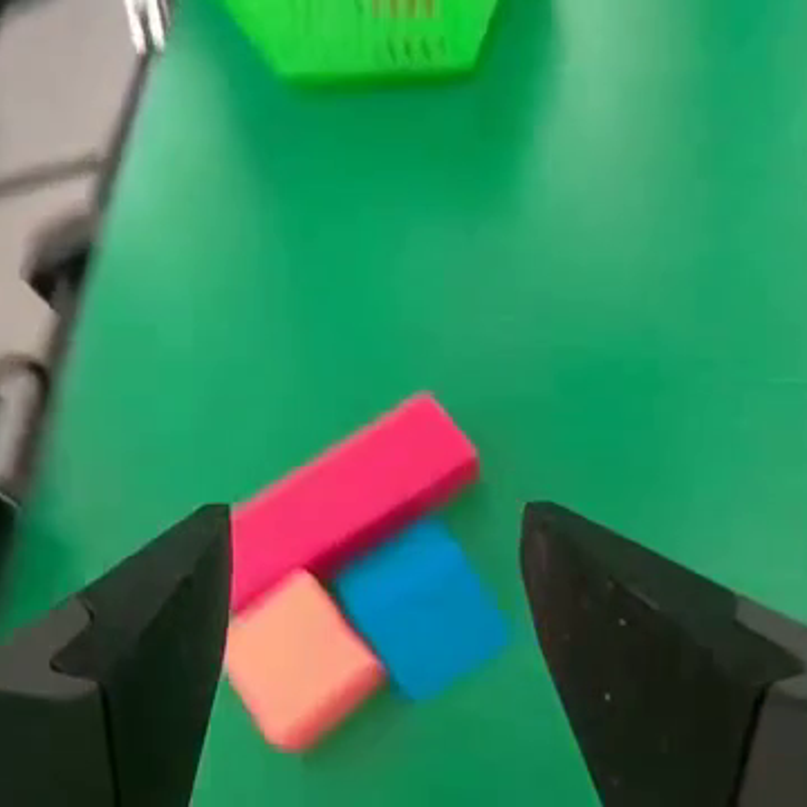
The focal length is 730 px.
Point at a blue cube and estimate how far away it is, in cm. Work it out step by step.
Location: (420, 606)
Edge pixels: (379, 545), (465, 674)
Size in the image = sqrt((465 - 379)**2 + (674 - 545)**2) = 155 px
Physical size ~ 3.7 cm
Depth = focal length * physical size / size in the image = 730 * 3.7 / 155 = 17.4 cm
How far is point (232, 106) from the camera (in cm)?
33.3
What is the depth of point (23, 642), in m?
0.064
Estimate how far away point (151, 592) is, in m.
0.075
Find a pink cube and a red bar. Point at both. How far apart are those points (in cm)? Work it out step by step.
Pink cube: at (301, 657), depth ~ 17.2 cm
Red bar: at (348, 498), depth ~ 18.9 cm
Offset across the image ~ 3.8 cm
Depth offset = 18.9 - 17.2 = 1.7 cm
Distance = sqrt(offset across the image**2 + depth offset**2) = sqrt(3.8**2 + 1.7**2) = 4.2 cm
